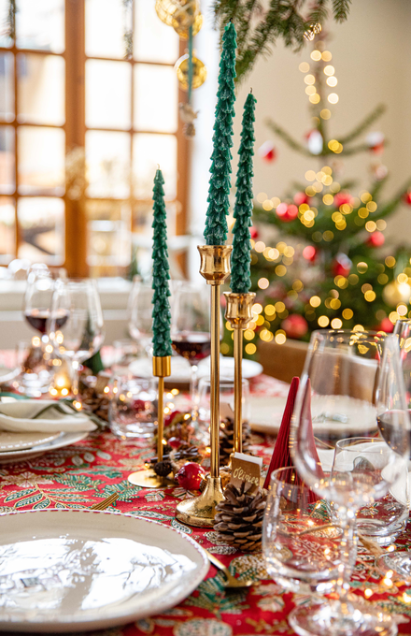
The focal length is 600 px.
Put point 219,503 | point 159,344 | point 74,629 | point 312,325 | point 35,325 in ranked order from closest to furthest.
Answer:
point 74,629 → point 219,503 → point 159,344 → point 35,325 → point 312,325

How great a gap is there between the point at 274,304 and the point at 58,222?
148cm

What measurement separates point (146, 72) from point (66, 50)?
0.48m

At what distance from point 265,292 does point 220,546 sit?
2.46m

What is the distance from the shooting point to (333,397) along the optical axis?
550 millimetres

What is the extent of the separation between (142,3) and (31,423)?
137 inches

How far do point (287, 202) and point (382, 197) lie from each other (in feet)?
3.67

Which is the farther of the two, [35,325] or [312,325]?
[312,325]

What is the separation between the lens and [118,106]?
3631 millimetres

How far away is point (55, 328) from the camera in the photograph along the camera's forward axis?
103 cm

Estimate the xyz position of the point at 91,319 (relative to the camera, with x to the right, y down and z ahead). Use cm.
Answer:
(-19, 0, 102)

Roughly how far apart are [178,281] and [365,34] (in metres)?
3.28

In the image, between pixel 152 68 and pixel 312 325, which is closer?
pixel 312 325

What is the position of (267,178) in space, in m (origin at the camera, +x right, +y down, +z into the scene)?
(0.36, -0.82, 3.54)

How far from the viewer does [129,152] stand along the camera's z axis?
368 centimetres

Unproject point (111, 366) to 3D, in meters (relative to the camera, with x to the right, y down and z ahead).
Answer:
(-0.23, 0.12, 1.46)

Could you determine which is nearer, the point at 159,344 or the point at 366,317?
the point at 159,344

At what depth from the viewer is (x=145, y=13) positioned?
3.62 m

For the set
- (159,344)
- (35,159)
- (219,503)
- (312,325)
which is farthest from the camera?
(35,159)

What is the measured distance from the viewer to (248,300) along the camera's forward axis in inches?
25.8

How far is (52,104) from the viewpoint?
352cm

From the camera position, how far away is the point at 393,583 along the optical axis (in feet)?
1.66

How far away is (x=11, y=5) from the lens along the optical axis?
938 millimetres
